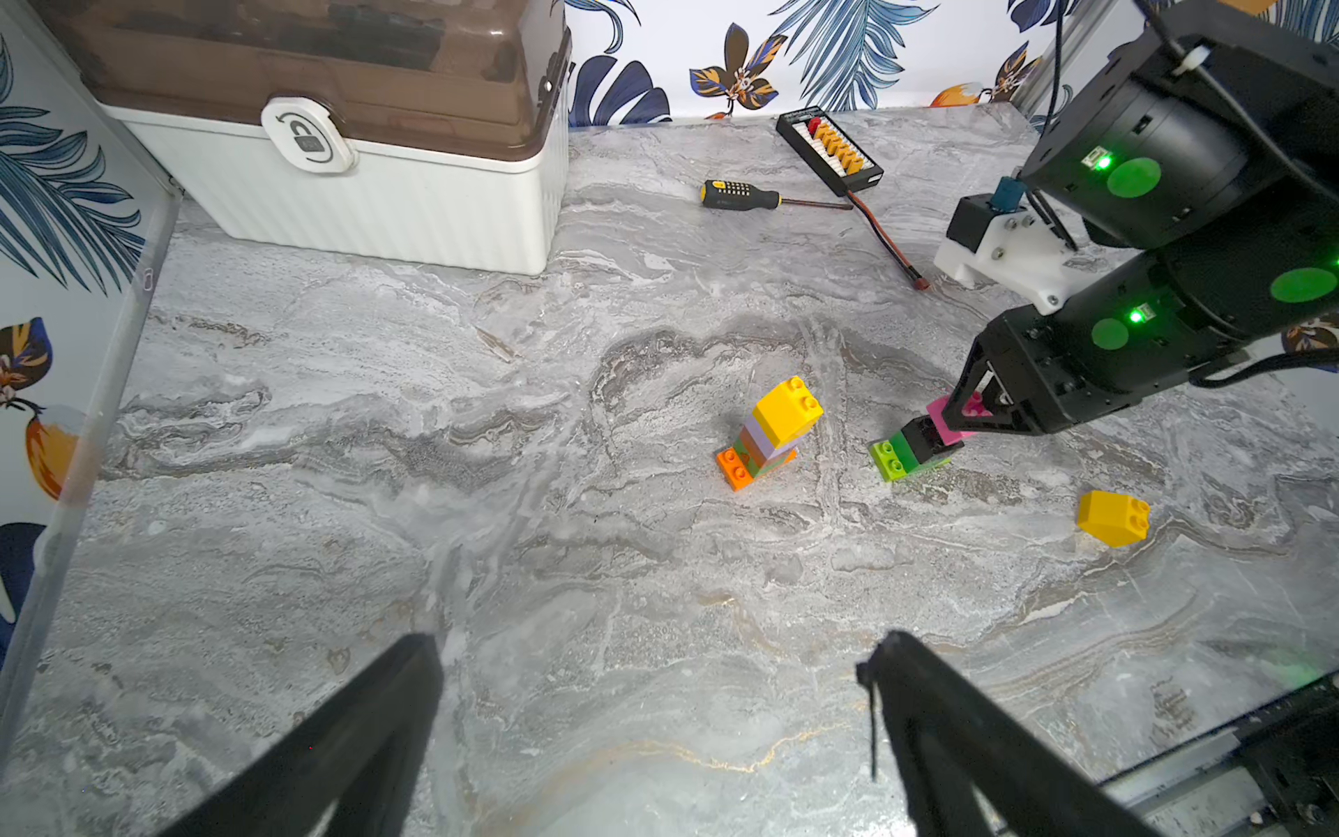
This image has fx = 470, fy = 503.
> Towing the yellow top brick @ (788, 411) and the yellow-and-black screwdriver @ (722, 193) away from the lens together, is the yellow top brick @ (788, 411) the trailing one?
yes
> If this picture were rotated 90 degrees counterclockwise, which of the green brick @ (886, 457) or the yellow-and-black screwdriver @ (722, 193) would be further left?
the yellow-and-black screwdriver
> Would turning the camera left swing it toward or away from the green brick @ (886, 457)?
away from
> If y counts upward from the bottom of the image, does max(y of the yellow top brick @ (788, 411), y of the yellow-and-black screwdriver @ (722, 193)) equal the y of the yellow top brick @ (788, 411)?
no
